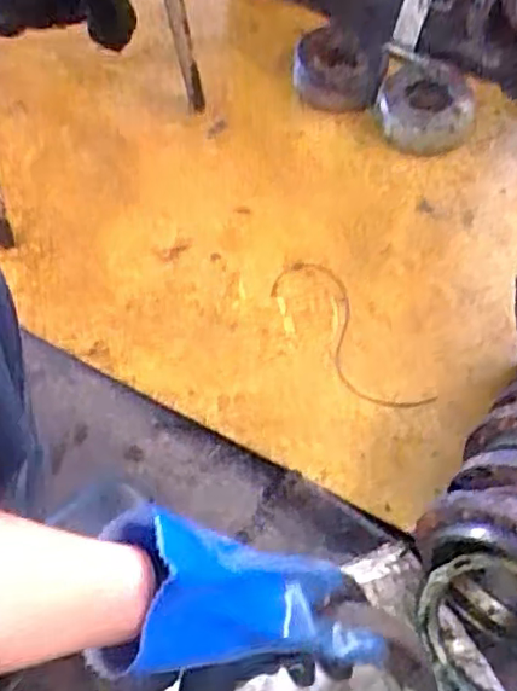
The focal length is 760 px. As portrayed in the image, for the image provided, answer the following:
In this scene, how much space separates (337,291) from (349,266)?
3.7 centimetres

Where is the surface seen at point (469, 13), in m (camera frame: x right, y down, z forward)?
(0.277, -0.428, 1.068)

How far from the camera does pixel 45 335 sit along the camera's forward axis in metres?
0.853

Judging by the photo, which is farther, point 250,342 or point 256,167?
point 256,167

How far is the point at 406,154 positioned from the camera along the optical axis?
3.260 feet

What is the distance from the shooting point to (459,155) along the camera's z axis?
100.8cm

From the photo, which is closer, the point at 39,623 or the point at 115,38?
the point at 39,623

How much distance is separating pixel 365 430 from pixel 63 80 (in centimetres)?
63.6

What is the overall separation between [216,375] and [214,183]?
27.6cm

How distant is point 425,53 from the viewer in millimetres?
1083

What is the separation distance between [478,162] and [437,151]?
2.26 inches

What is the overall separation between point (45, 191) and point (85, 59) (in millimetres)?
207

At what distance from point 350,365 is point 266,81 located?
0.482 metres

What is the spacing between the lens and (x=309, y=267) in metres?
0.903

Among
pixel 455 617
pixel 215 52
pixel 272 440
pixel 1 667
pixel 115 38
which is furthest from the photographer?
pixel 215 52

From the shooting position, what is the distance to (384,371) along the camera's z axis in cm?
83.2

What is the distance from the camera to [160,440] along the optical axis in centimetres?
77.7

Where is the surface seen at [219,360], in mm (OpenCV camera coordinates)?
(-43, 19, 825)

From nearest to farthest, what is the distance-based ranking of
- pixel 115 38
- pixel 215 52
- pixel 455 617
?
pixel 455 617
pixel 115 38
pixel 215 52

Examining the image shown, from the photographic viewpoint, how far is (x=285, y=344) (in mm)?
837

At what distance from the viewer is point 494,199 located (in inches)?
37.79

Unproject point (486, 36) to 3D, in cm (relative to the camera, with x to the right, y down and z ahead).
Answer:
(30.5, -40.6, 108.4)

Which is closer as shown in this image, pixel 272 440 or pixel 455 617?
pixel 455 617
